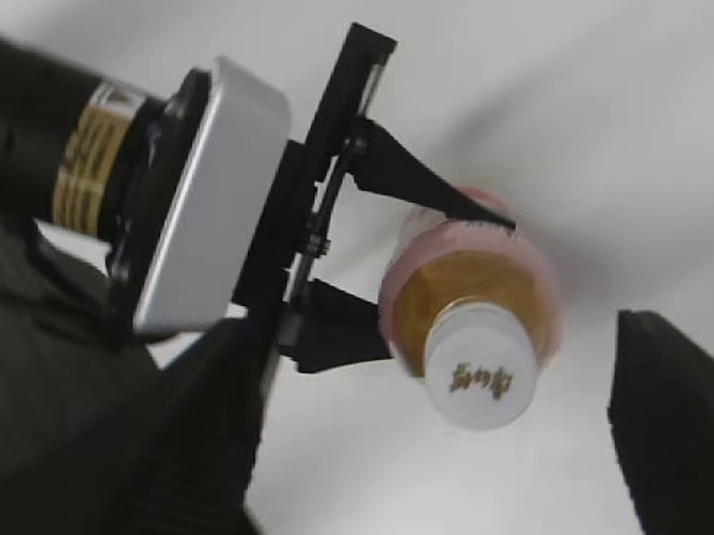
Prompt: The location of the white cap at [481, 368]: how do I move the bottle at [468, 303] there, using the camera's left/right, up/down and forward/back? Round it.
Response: Right: 0 in, down: 1 in and back: 1 in.

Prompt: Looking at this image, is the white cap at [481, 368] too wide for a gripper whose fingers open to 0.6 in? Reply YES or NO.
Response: YES.

